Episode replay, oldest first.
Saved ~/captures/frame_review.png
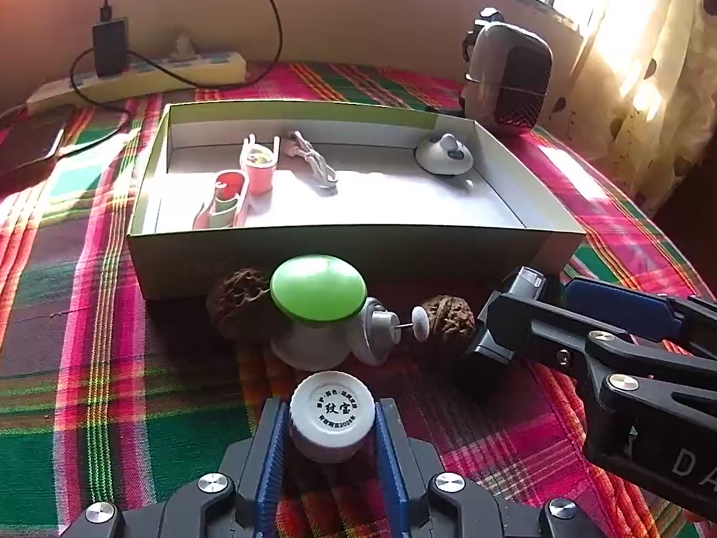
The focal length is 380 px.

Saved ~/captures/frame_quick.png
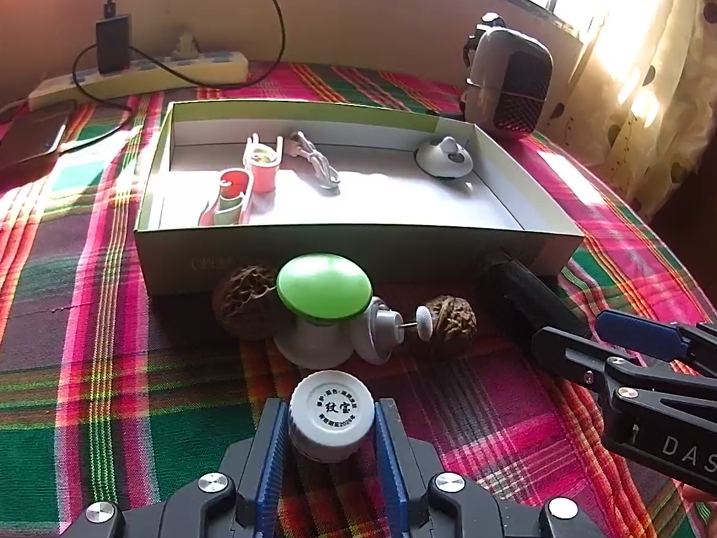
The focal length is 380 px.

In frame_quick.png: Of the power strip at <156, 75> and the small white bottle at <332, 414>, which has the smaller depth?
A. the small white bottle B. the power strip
A
